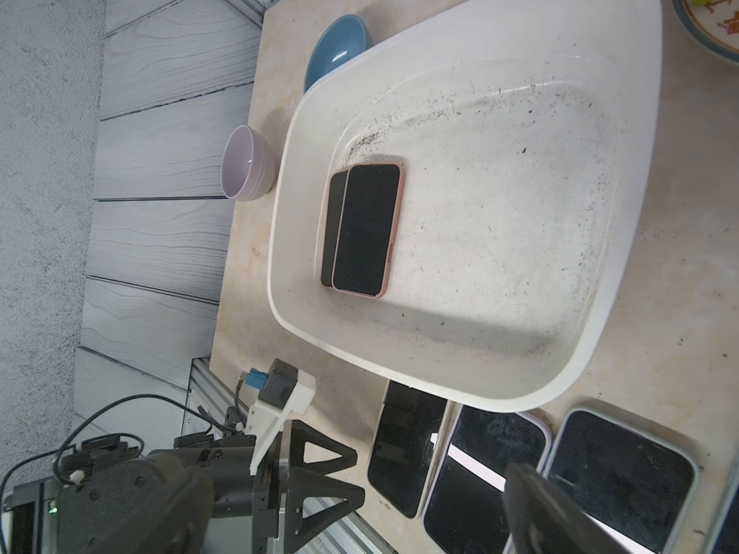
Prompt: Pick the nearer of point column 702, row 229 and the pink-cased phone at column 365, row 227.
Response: point column 702, row 229

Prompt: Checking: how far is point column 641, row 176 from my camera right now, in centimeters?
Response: 16.9 cm

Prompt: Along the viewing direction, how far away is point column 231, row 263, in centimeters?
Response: 64.2 cm

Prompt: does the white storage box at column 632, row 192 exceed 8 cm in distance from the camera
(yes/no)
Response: yes

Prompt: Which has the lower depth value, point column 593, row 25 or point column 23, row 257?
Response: point column 593, row 25

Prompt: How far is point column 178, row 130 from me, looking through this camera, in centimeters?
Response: 64.6 cm

